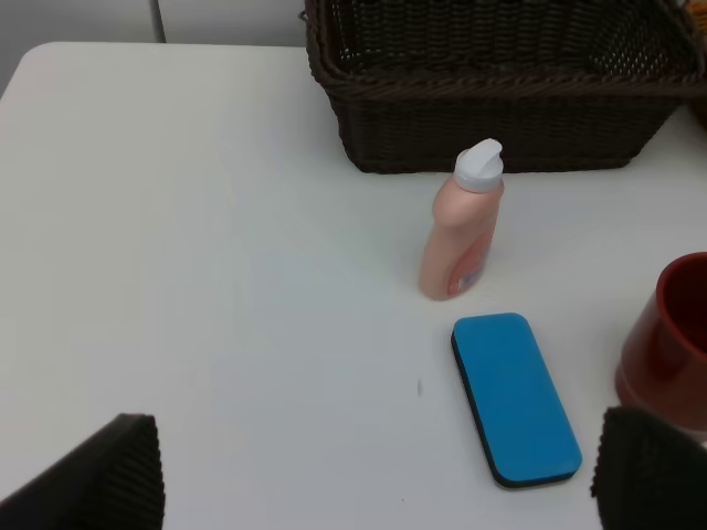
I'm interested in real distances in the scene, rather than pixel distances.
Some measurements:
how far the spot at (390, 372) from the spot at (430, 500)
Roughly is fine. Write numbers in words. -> Nine centimetres.
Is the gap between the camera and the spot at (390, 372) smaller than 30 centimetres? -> No.
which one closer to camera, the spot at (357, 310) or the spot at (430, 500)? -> The spot at (430, 500).
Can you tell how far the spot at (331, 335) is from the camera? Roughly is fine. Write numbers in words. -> Forty-five centimetres.
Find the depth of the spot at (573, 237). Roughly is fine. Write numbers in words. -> Fifty-three centimetres.
